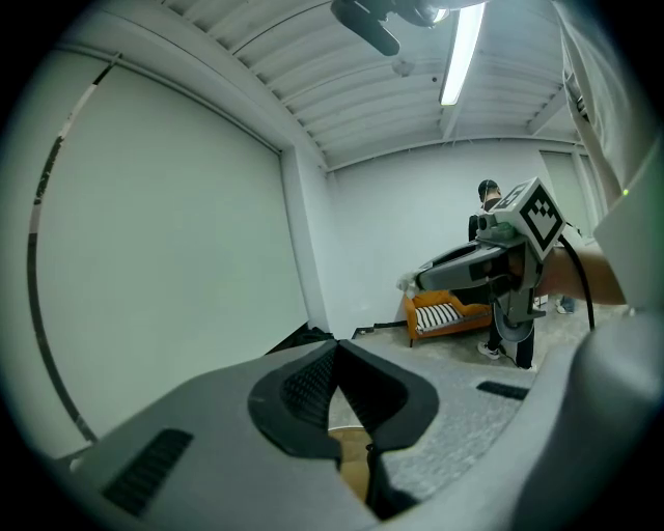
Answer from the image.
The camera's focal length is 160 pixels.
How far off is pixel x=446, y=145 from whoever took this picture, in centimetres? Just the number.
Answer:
178.9
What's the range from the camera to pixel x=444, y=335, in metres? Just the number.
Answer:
1.683
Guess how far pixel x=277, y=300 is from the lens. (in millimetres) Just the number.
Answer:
1239
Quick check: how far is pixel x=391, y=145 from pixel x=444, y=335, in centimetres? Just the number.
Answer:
275.2
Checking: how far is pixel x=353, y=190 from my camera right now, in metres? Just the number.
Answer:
2.330
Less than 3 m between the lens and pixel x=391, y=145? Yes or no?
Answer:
yes
